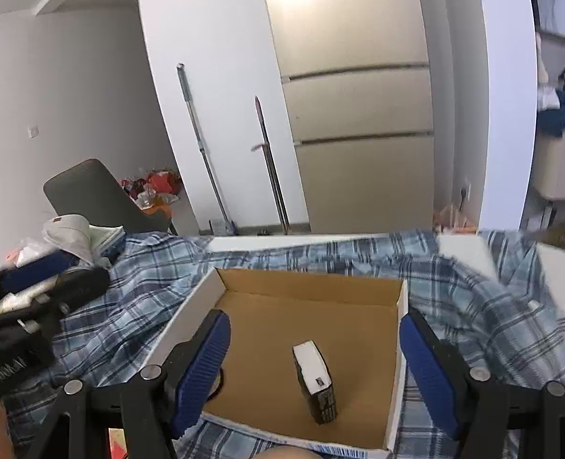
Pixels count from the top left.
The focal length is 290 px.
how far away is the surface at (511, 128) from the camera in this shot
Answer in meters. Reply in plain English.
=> The surface at (511, 128) lies at roughly 0.833 meters from the camera.
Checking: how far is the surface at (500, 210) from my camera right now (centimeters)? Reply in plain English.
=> The range from the camera to the surface at (500, 210) is 103.0 centimeters.
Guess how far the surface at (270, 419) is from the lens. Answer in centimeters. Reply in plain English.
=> The surface at (270, 419) has a depth from the camera of 22.2 centimeters.
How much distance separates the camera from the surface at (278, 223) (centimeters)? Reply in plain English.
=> Relative to the camera, the surface at (278, 223) sits at a depth of 186.9 centimeters.
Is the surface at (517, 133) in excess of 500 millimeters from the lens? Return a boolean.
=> True
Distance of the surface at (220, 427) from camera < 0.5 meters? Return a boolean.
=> True
